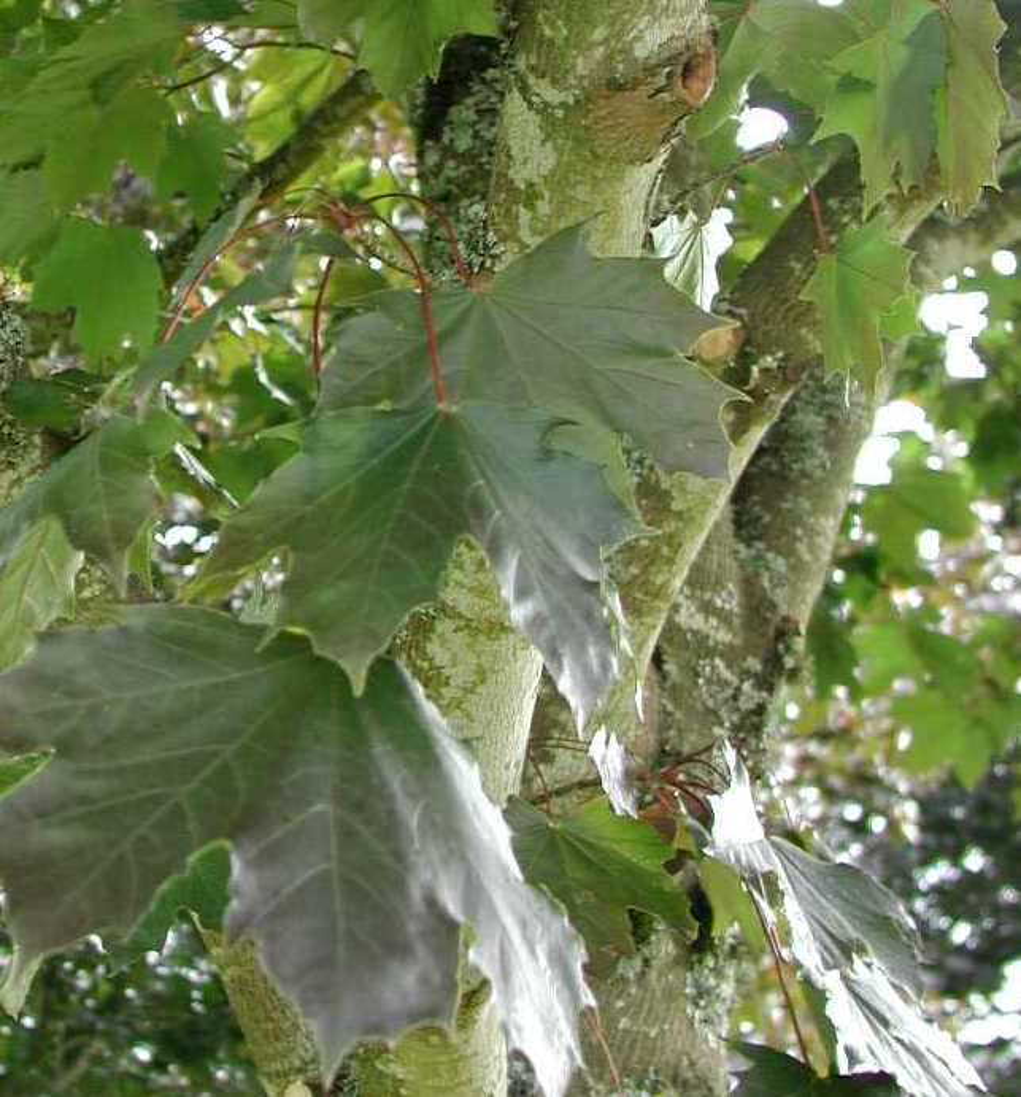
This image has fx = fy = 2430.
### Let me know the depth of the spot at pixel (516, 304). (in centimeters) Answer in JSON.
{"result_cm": 82.8}

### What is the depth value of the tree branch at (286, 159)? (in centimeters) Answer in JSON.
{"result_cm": 133.0}

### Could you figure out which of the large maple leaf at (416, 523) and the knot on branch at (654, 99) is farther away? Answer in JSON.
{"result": "knot on branch"}

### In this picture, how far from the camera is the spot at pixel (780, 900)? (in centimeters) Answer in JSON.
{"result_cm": 87.5}

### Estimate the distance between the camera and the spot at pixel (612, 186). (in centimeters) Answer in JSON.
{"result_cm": 88.3}

